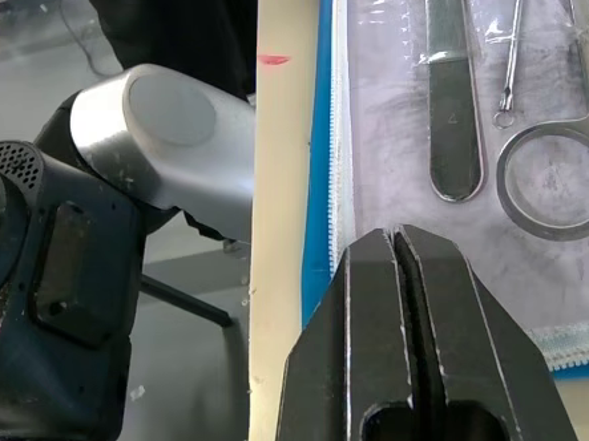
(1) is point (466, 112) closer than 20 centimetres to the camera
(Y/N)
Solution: Y
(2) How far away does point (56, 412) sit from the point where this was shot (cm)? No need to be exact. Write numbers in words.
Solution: twenty-four centimetres
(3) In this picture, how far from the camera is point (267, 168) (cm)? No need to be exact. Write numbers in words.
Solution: twelve centimetres
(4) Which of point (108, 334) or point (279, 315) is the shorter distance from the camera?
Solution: point (279, 315)
